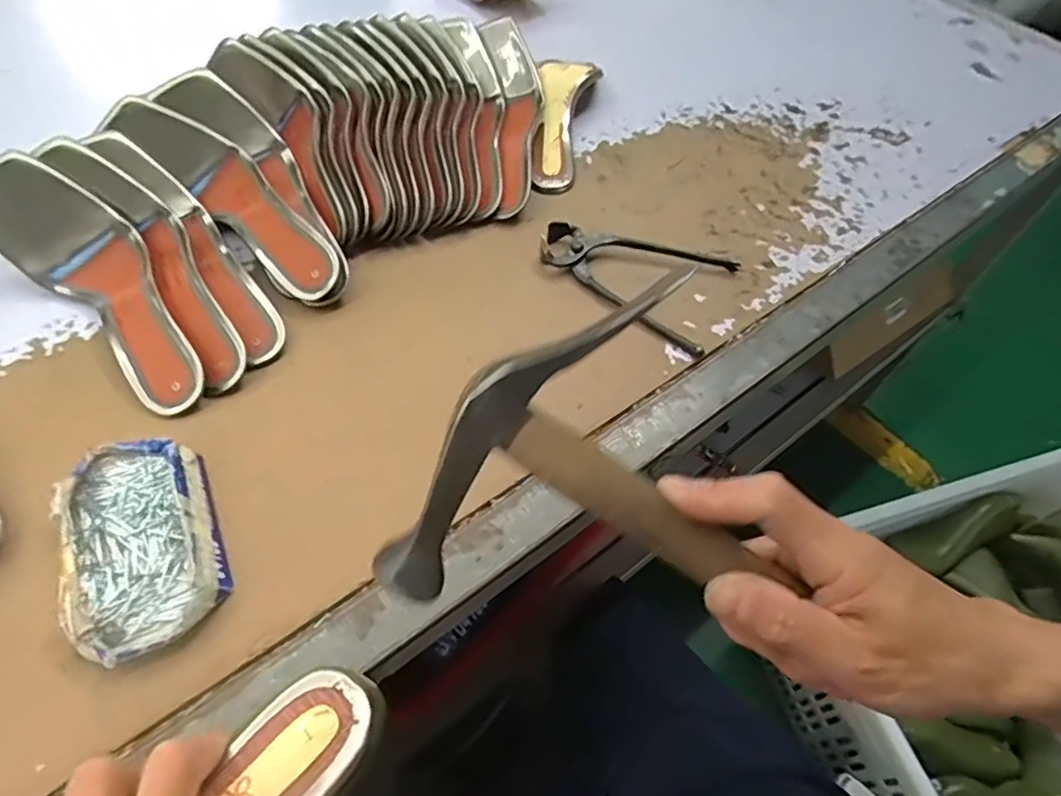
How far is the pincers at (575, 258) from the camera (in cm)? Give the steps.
Edges: (548, 225), (703, 354)
True size ≈ 17.6 cm
Size in pixels = sqrt((703 - 548)^2 + (354 - 225)^2) = 202 px
Focal length ≈ 620 px
Depth = focal length * true size / size in pixels = 620 * 17.6 / 202 = 54.0 cm
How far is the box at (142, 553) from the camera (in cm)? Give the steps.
Edges: (141, 440), (141, 657)
True size ≈ 12.8 cm
Size in pixels = 657 - 440 = 217 px
Depth = focal length * true size / size in pixels = 620 * 12.8 / 217 = 36.6 cm
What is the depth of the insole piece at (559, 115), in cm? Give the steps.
Edges: (567, 61), (560, 193)
True size ≈ 13.8 cm
Size in pixels = sqrt((567 - 560)^2 + (193 - 61)^2) = 132 px
Depth = focal length * true size / size in pixels = 620 * 13.8 / 132 = 64.8 cm
